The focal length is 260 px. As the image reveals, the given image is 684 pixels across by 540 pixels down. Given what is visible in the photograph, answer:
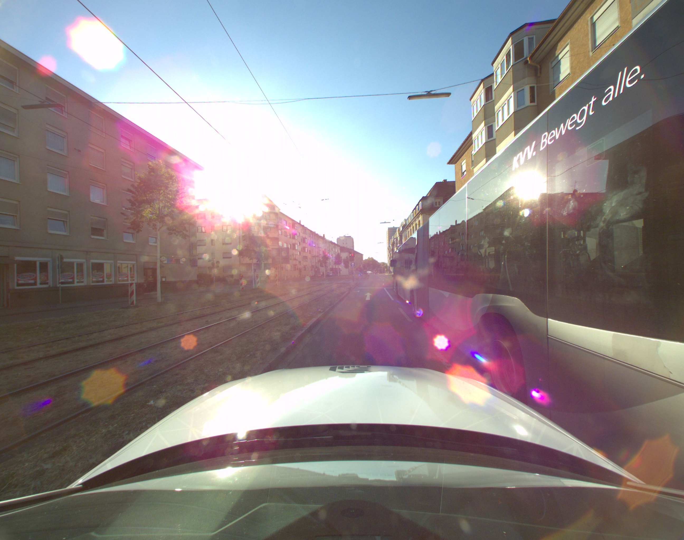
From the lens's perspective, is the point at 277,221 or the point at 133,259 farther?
the point at 277,221

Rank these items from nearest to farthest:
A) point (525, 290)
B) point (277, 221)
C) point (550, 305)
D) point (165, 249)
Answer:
point (550, 305)
point (525, 290)
point (165, 249)
point (277, 221)

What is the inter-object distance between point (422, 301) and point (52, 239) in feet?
77.7

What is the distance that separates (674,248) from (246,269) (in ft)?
186

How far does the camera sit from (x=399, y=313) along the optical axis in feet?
30.1

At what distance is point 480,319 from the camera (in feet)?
10.6

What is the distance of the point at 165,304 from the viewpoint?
1251cm

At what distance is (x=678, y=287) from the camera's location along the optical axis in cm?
110

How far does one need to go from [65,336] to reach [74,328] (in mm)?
1022

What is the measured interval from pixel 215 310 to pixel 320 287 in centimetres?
1462

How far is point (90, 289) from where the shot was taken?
751 inches

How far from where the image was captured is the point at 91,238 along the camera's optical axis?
1919 centimetres

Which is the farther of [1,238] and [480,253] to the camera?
[1,238]

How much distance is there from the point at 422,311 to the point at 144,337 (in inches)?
280

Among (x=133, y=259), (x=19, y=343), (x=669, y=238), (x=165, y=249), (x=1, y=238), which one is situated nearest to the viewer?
(x=669, y=238)

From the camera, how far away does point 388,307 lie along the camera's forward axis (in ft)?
36.0

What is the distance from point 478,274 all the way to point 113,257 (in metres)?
27.0

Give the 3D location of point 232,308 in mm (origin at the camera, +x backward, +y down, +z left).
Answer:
(-11407, 1763, 5084)

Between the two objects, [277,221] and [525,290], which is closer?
[525,290]

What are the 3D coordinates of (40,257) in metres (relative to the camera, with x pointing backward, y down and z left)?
(-16.21, -0.69, 19.40)

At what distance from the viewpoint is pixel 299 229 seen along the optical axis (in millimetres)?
74146

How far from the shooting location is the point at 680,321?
112 centimetres

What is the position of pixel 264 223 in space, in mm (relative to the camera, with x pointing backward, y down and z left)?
(-53925, -9338, 17468)
